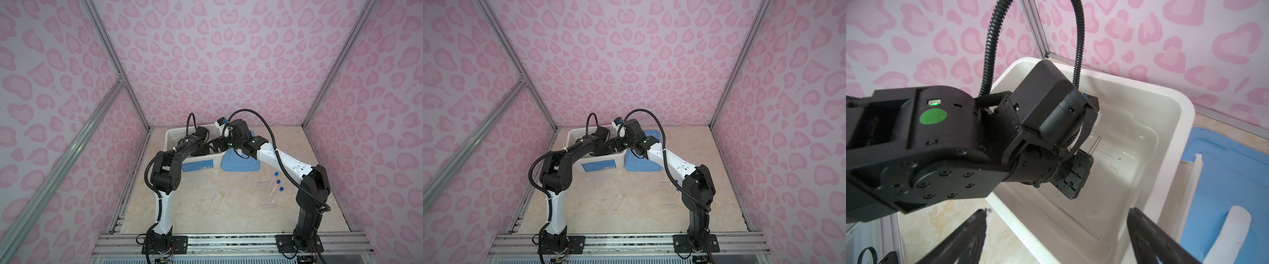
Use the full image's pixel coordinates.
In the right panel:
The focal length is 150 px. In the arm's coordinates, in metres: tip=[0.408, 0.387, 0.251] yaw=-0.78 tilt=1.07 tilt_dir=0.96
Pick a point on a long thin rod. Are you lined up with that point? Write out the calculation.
Long thin rod: at (1074, 219)
Going straight down, the gripper lands at: (1090, 228)
Offset right in the picture ≈ -0.030 m
Offset up in the picture ≈ 0.014 m
Picture right, in the arm's axes = (cos(yaw), sin(yaw)) = (cos(-0.78), sin(-0.78)) = (0.711, -0.703)
Picture up, in the arm's axes = (-sin(yaw), cos(yaw)) = (0.703, 0.711)
Move = offset right × picture right + offset up × picture up = -0.030 × (0.711, -0.703) + 0.014 × (0.703, 0.711) = (-0.011, 0.031) m
Target = tip + move = (0.408, 0.387) + (-0.011, 0.031) = (0.397, 0.418) m
Distance to move = √((-0.011)² + 0.031²) = 0.033 m
Lined up (within 0.02 m)? 0.033 ≥ 0.02, so no
